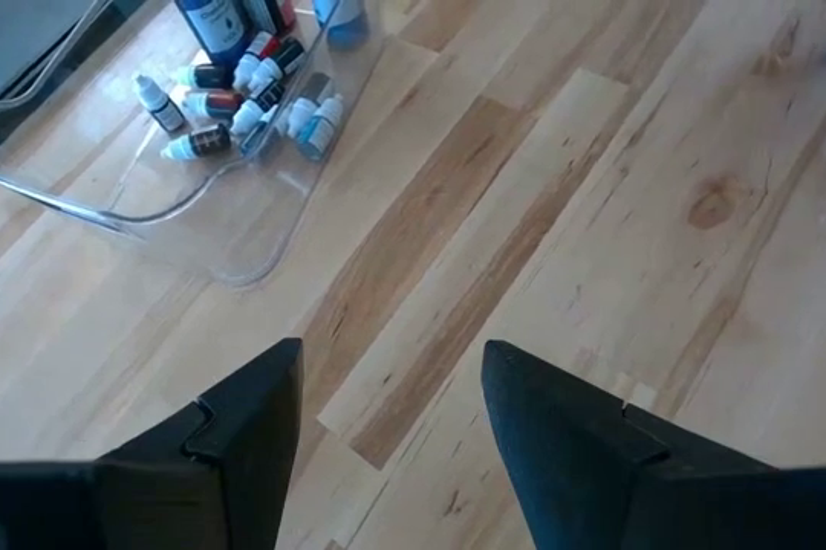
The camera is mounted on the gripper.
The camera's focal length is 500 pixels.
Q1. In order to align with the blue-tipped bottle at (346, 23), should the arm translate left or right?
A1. left

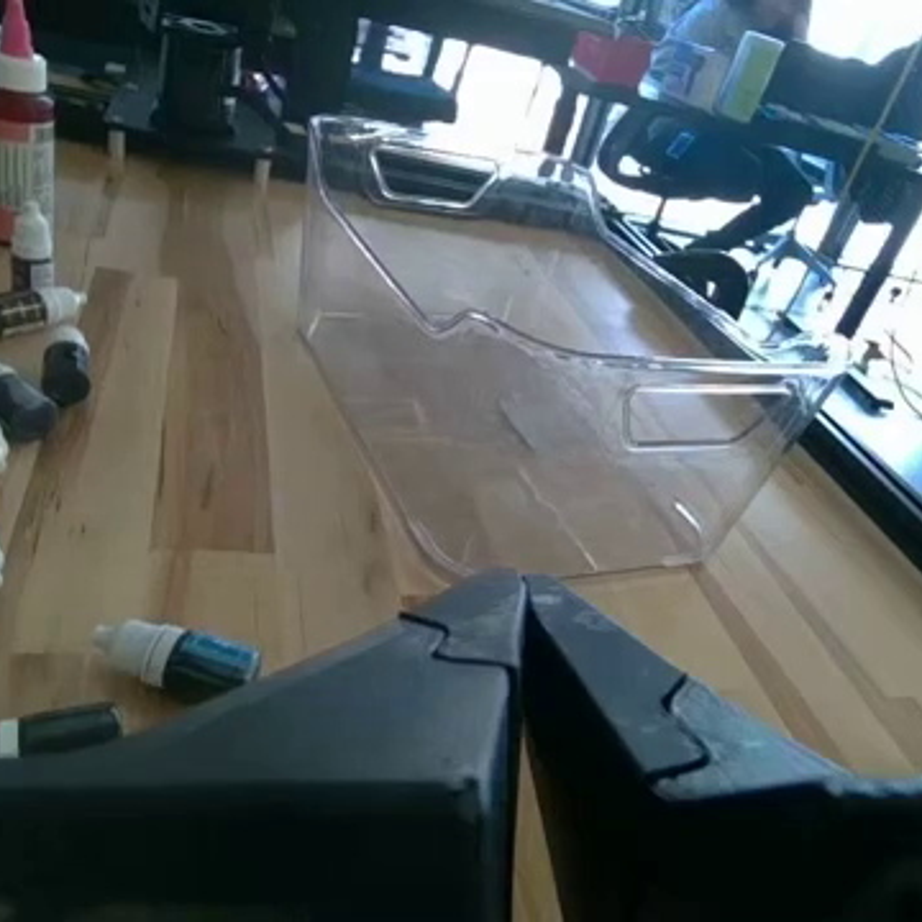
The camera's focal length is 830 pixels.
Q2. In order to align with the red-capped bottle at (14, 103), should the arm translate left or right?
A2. left

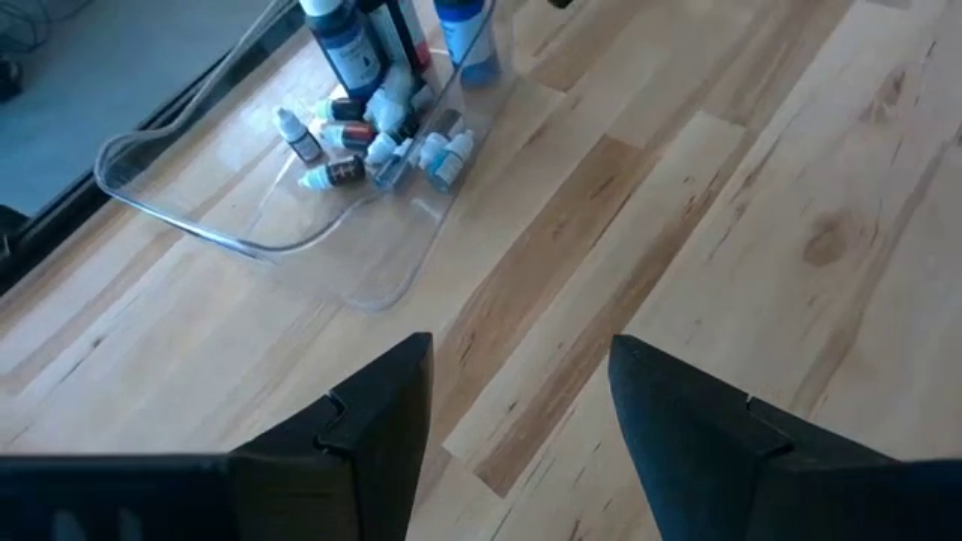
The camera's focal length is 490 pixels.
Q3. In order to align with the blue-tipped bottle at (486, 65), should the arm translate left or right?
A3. left

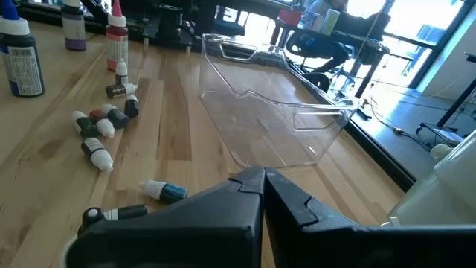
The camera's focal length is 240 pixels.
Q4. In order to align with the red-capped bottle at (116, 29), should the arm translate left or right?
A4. left

